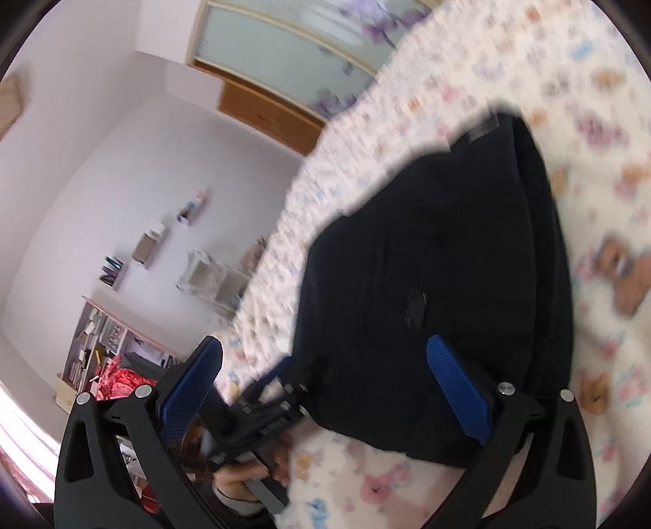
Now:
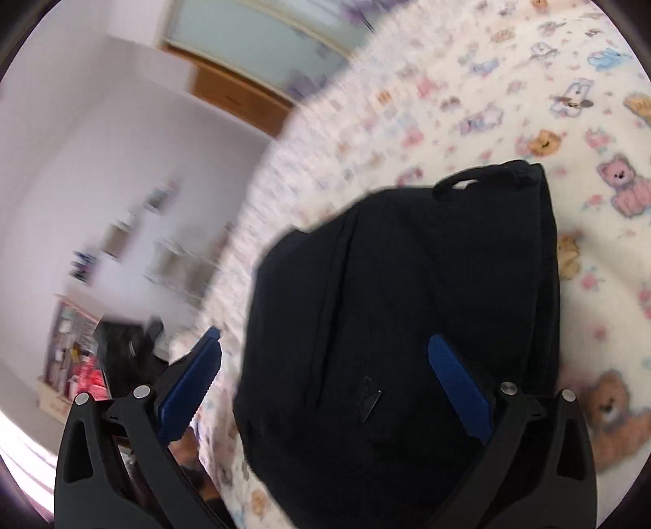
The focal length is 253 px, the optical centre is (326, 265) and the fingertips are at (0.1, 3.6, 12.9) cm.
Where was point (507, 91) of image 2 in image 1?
[510, 87]
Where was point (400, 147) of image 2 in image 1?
[432, 140]
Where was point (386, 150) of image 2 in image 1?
[420, 144]
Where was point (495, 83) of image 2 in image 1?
[501, 82]
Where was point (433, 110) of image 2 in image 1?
[456, 108]
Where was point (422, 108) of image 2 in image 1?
[447, 108]
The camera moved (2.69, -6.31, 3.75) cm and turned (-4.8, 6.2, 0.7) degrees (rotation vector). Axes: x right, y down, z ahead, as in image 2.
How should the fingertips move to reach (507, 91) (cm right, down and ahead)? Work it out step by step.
Same point in image 1: (510, 87)
Lens distortion: too large to triangulate
Depth by eye ≈ 12.3 cm
Right of the camera ≈ 14.4 cm
Down from the camera ≈ -13.8 cm
Offset = (right, down, depth) - fingertips = (14.4, -13.8, 12.3) - (0.1, 3.6, 12.9) = (14.3, -17.4, -0.6) cm
Between the fingers? no
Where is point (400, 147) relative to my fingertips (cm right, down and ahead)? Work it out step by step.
Same point in image 1: (432, 140)
Lens distortion: too large to triangulate
Depth by eye ≈ 23.6 cm
Right of the camera ≈ 7.8 cm
Down from the camera ≈ -12.4 cm
Offset = (right, down, depth) - fingertips = (7.8, -12.4, 23.6) - (0.1, 3.6, 12.9) = (7.7, -16.0, 10.7) cm
Between the fingers? no
